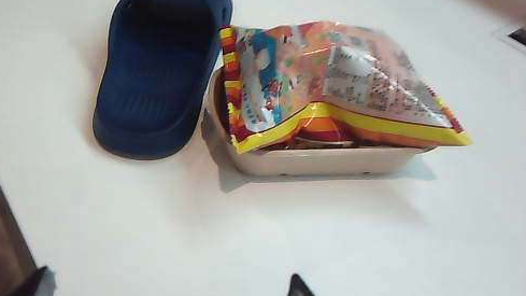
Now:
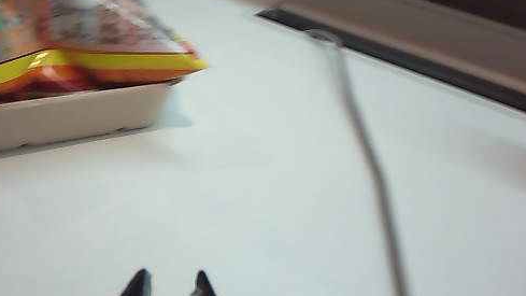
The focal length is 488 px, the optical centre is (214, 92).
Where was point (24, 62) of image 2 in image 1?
[298, 117]
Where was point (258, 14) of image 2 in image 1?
[511, 35]
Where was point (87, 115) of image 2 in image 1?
[339, 162]
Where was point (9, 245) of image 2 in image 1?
[272, 276]
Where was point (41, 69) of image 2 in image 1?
[309, 120]
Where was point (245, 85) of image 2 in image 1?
[491, 133]
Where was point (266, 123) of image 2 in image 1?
[512, 188]
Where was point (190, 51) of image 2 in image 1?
[453, 124]
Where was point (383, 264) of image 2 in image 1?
out of view
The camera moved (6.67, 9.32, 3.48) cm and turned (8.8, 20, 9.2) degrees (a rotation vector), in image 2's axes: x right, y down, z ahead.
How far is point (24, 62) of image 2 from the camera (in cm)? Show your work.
Match in image 1: (298, 117)
Lens distortion: small
Without the rotation = (298, 117) rotated by (-8.8, -20, -9.2) degrees = (135, 194)
Parallax in y = 194 − 62 = 132 px
Pixels from centre = 194 − 92 = 102 px
Depth = (focal length × move down − pixels from centre × move ahead) ÷ parallax = (488 × 9.32 − 102 × 3.48) ÷ 132 = (4548.16 − 354.96) ÷ 132 = 4193.2 ÷ 132 = 31.8 cm
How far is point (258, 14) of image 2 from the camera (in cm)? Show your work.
Match in image 1: (511, 35)
Lens distortion: small
Without the rotation = (511, 35) rotated by (-8.8, -20, -9.2) degrees = (305, 85)
Parallax in y = 85 − 14 = 71 px
Pixels from centre = 85 − 92 = -7 px
Depth = (focal length × move down − pixels from centre × move ahead) ÷ parallax = (488 × 9.32 − (-7) × 3.48) ÷ 71 = (4548.16 − (-24.36)) ÷ 71 = 4572.52 ÷ 71 = 64.4 cm
